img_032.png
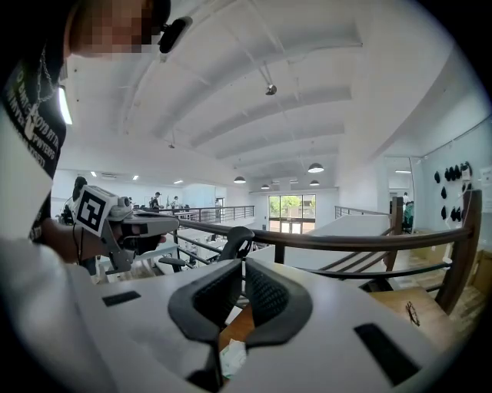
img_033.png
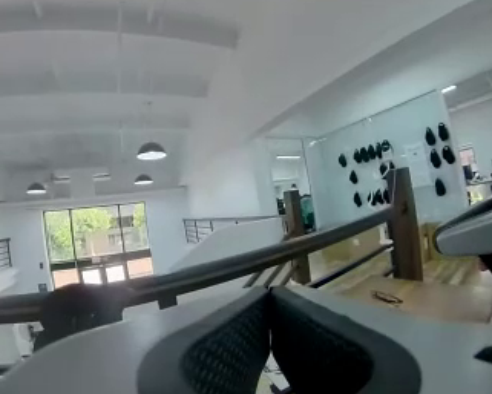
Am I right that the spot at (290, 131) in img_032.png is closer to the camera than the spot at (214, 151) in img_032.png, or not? Yes.
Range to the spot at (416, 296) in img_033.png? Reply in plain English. From where the picture was taken, the spot at (416, 296) in img_033.png is about 0.73 meters away.
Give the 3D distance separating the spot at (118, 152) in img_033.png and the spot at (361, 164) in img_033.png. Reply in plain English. distance from the spot at (118, 152) in img_033.png to the spot at (361, 164) in img_033.png is roughly 5.54 meters
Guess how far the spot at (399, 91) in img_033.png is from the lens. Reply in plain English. The camera's distance to the spot at (399, 91) in img_033.png comes out to 2.47 meters.
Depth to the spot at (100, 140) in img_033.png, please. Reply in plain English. Relative to the camera, the spot at (100, 140) in img_033.png sits at a depth of 5.19 meters.
